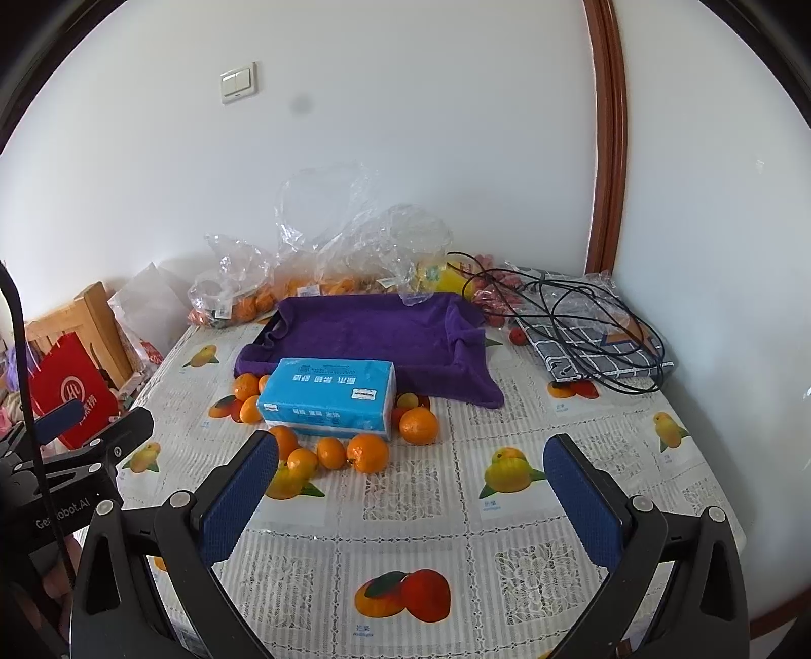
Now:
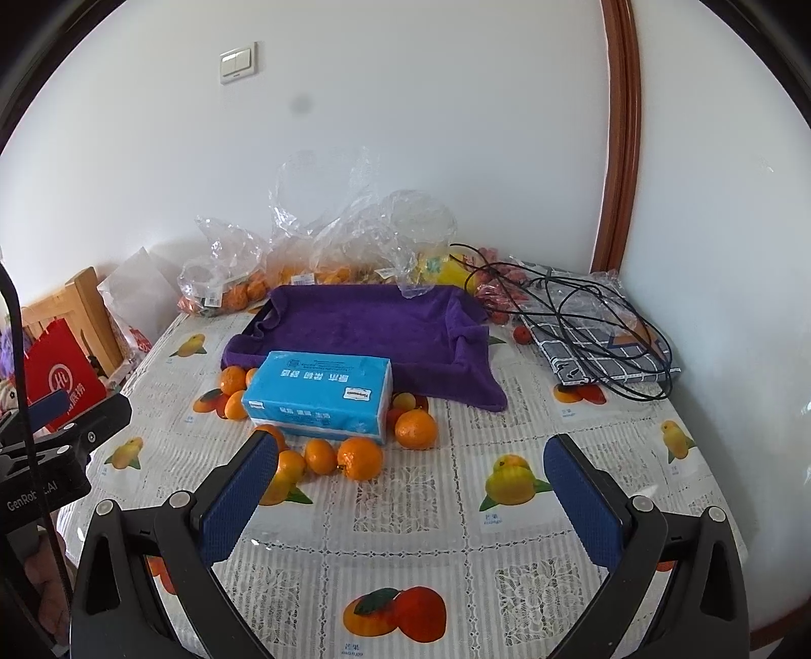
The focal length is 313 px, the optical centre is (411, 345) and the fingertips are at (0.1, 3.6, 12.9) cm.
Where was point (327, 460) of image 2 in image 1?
[337, 456]
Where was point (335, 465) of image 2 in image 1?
[345, 460]
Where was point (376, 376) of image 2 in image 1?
[381, 378]
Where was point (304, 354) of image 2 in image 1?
[314, 360]
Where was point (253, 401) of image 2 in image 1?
[267, 404]
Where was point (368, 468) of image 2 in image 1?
[375, 462]
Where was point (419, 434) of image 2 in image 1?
[422, 430]
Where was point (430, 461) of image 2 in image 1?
[433, 454]
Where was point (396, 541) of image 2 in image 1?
[403, 527]
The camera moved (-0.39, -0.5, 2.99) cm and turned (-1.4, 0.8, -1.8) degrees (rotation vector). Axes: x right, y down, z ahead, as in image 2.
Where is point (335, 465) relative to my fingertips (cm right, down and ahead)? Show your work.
In image 1: (345, 460)
Lens distortion: too large to triangulate
Depth by eye ~ 28.8 cm
Right of the camera ~ -7.5 cm
Down from the camera ~ 11.9 cm
From the fingertips = (right, down, depth) - fingertips = (-7.5, 11.9, 28.8) - (0.1, 3.6, 12.9) = (-7.6, 8.3, 15.9) cm
Between the fingers? no
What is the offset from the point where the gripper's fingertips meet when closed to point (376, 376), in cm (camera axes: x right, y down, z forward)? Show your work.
In image 1: (381, 378)
Lens distortion: small
Without the rotation = (381, 378) rotated by (1.4, -0.8, 1.8) degrees = (376, 369)
Disparity in y = 369 - 376 = -7 px, too small to triangulate
Depth by eye ~ 32.5 cm
Right of the camera = (x - centre x) * depth / focal length = (376 - 411) * 32.5 / 313 = -3.6 cm
Down from the camera = (y - centre y) * depth / focal length = (376 - 345) * 32.5 / 313 = 3.2 cm
From the fingertips = (right, down, depth) - fingertips = (-3.6, 3.2, 32.5) - (0.1, 3.6, 12.9) = (-3.7, -0.4, 19.6) cm
Between the fingers? no
